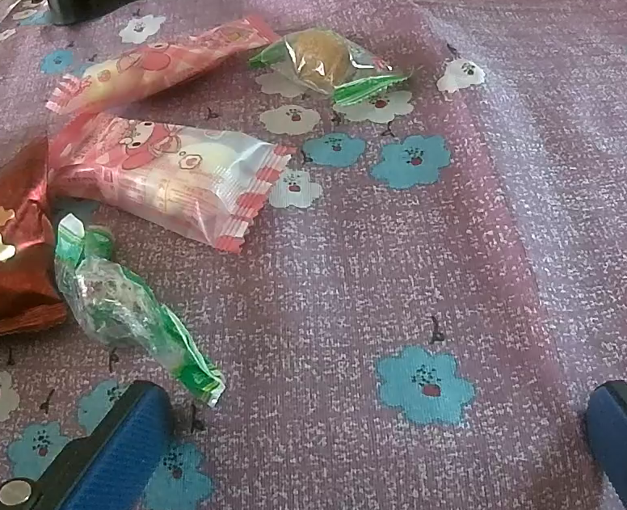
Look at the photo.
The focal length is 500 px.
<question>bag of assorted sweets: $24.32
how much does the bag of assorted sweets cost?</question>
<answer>it costs $24.32.</answer>
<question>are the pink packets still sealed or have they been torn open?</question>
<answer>they look like they're still sealed.</answer>
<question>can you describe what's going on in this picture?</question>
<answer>several wrapped sweets are lying on a purple cloth printed with blue and white flowers. some have clear wrappers with green ends, others are in pink packets, and a shiny reddish-brown wrapper is partly in view on the left. the blue tips of a gripper show at the bottom corners.</answer>
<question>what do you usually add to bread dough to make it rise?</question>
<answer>yeast</answer>
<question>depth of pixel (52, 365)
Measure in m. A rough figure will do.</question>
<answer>It's about 0.13 m away.</answer>
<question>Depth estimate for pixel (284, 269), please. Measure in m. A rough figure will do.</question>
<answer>Maybe 0.14 m.</answer>
